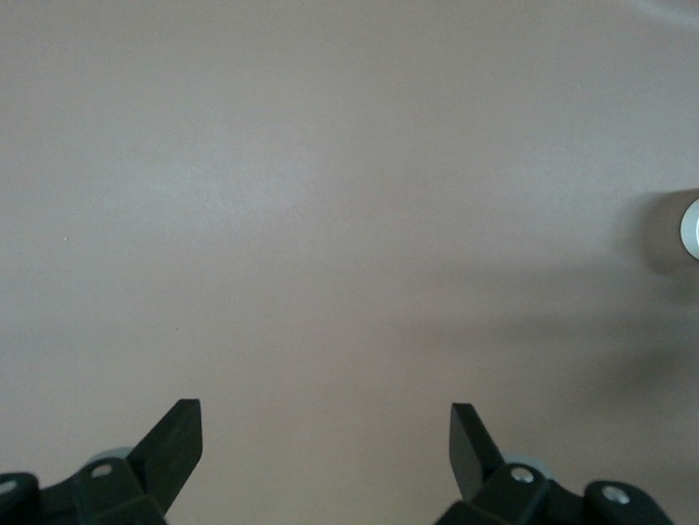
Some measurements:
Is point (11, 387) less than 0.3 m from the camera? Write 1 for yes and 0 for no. 0
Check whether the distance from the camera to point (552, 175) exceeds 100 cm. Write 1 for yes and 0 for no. 0
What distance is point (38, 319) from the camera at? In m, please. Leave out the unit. 0.619
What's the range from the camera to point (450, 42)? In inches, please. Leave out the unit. 22.6
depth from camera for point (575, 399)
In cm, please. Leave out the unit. 61.2
